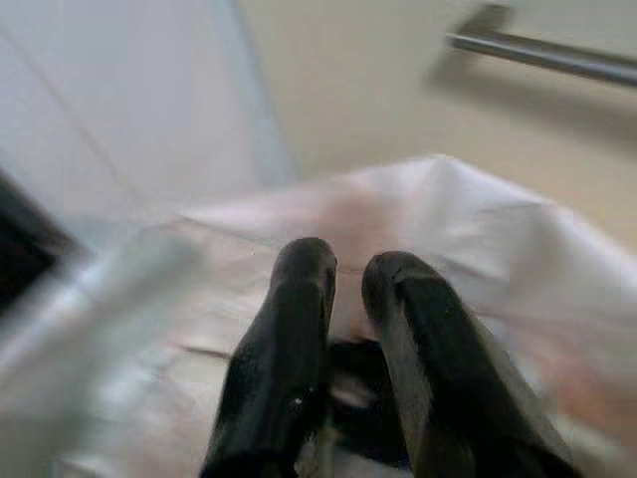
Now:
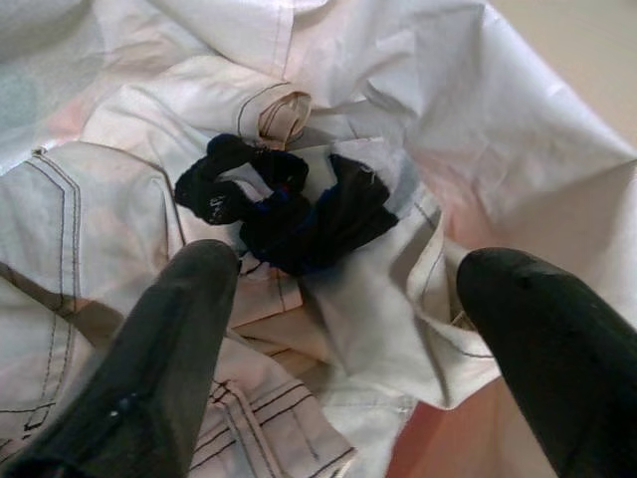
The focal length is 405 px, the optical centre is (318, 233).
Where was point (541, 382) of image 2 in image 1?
on the gripper
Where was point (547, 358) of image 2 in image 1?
on the gripper
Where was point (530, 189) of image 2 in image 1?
out of view
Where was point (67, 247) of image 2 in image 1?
out of view
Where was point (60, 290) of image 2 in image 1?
out of view
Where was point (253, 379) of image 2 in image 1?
out of view
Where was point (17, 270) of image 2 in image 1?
out of view
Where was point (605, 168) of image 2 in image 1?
out of view
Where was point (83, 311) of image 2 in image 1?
out of view
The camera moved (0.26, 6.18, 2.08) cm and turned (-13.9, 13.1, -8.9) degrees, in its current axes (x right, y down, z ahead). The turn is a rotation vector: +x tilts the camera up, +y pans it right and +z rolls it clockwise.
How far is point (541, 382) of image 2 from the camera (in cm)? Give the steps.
In image 1: it moves with the camera, so can't triangulate
Estimated depth ≈ 7.1 cm
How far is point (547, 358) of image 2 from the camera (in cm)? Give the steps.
In image 1: it moves with the camera, so can't triangulate
Estimated depth ≈ 6.9 cm
